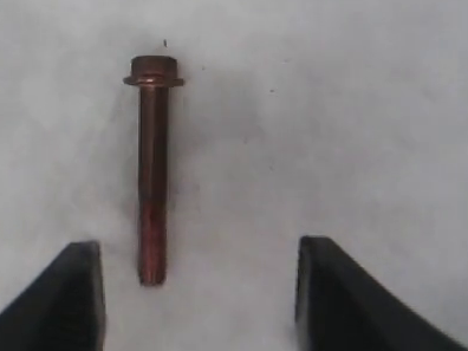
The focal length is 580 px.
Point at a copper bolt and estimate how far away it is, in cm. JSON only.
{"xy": [154, 72], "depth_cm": 17.6}
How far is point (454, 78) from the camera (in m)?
0.20
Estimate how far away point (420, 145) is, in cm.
20.0
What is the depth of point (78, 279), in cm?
9.8
